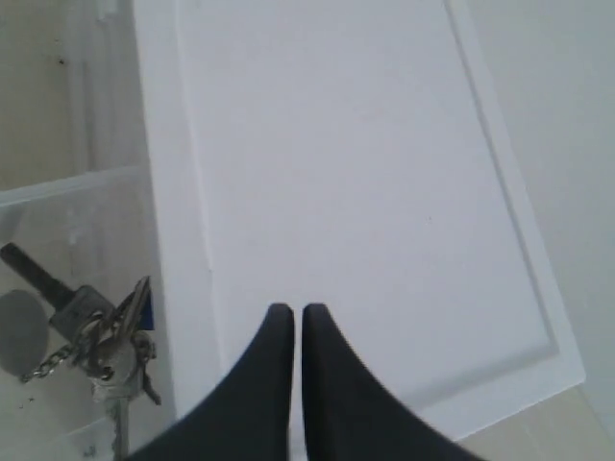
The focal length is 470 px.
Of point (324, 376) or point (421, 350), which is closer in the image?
point (324, 376)

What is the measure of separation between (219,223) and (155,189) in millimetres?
31

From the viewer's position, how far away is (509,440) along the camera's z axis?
1.849 feet

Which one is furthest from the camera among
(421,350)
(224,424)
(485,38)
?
(485,38)

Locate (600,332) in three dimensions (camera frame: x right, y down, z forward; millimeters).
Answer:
(359, 150, 585)

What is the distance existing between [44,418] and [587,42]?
54.6 centimetres

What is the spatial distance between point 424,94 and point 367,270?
0.450 feet

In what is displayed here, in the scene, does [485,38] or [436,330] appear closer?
[436,330]

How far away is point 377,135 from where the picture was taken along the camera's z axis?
278mm

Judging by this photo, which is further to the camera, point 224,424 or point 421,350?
point 421,350

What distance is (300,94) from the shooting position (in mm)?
258

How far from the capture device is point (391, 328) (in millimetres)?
232

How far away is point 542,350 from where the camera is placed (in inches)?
11.20

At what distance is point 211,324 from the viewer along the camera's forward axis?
193 millimetres

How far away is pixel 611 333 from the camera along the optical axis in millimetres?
575

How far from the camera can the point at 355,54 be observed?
0.962 feet

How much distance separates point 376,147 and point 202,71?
0.11m

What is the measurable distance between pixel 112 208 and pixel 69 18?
0.18m

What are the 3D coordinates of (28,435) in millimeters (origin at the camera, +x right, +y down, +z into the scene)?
(-191, 155, 328)

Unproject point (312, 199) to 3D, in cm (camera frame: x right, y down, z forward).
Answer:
(0.3, -0.6, 23.6)

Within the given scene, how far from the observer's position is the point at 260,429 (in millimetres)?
66

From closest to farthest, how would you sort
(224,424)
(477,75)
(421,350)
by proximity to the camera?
(224,424) → (421,350) → (477,75)
